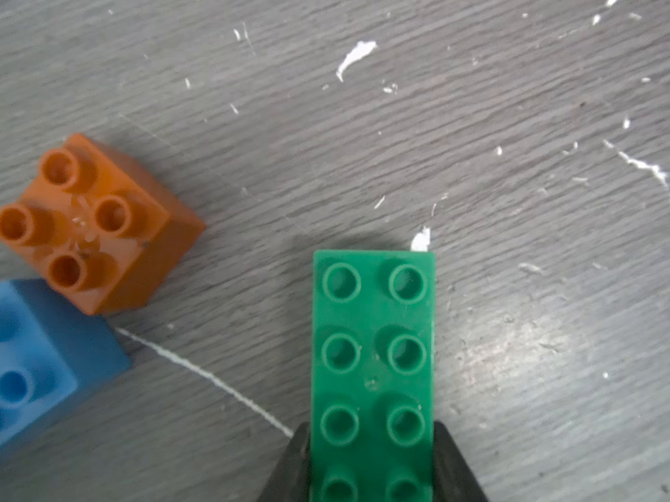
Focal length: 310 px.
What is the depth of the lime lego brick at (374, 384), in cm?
7.5
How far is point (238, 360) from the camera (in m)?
0.095
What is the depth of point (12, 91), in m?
0.093
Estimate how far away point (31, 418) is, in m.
0.077
